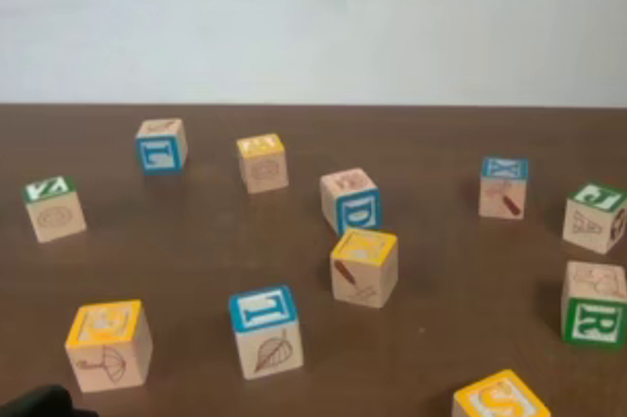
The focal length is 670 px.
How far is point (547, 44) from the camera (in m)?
0.59
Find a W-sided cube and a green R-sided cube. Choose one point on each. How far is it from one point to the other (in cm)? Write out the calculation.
W-sided cube: pixel (262, 314), depth ≈ 32.2 cm
Green R-sided cube: pixel (592, 306), depth ≈ 33.5 cm
Gap across the image ≈ 16.2 cm
Depth gap = 33.5 - 32.2 = 1.3 cm
Straight-line distance = √(gap across the image² + depth gap²) = √(16.2² + 1.3²) = 16.3 cm
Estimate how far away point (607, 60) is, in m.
0.59
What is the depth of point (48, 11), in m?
0.59
